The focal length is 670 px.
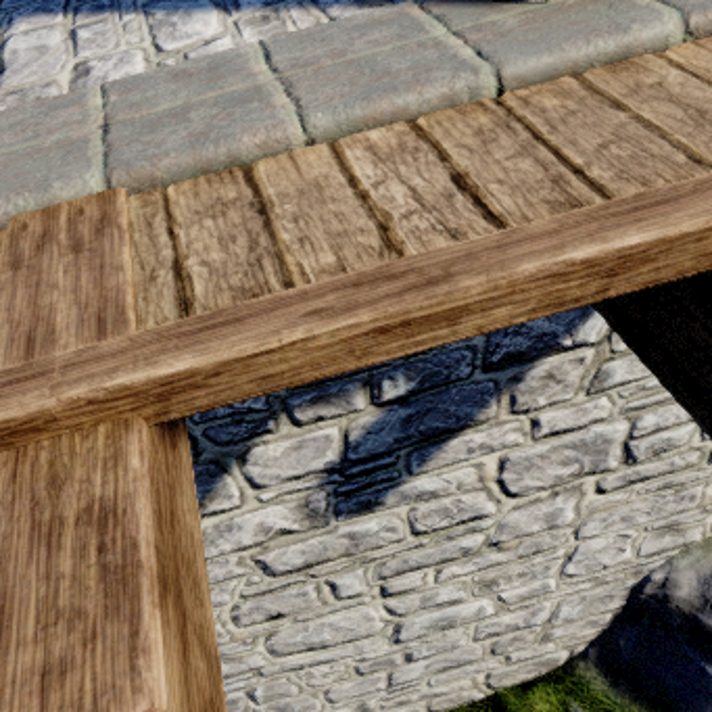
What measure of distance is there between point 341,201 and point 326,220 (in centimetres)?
8

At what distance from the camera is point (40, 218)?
62.1 inches

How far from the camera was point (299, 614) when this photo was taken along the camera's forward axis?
5056mm

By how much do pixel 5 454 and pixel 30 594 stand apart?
0.30 metres

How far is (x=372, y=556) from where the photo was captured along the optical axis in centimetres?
474

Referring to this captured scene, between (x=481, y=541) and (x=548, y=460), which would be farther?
(x=481, y=541)

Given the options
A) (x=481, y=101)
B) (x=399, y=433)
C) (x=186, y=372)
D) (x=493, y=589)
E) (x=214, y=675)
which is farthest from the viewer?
(x=493, y=589)

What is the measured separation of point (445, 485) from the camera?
435cm

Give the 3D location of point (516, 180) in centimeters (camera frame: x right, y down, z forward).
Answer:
(35, -40, 154)

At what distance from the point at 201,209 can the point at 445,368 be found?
216 centimetres

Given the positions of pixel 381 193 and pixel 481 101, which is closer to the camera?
pixel 381 193

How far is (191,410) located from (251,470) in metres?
2.45

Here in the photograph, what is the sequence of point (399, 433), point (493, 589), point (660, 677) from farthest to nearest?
point (660, 677) → point (493, 589) → point (399, 433)

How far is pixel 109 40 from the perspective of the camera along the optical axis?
2.28 m

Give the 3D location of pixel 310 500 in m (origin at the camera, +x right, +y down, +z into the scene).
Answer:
(-0.30, 0.82, 4.05)

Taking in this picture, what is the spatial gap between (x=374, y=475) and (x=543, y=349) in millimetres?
1184

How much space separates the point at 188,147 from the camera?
1.66 m

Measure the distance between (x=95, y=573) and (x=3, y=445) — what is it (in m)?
0.34

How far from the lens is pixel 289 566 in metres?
4.53

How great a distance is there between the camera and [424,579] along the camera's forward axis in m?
5.19

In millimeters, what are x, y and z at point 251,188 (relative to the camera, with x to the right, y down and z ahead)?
(-265, -422, 1628)

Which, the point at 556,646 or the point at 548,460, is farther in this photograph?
the point at 556,646

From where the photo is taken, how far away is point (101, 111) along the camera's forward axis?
1860 millimetres
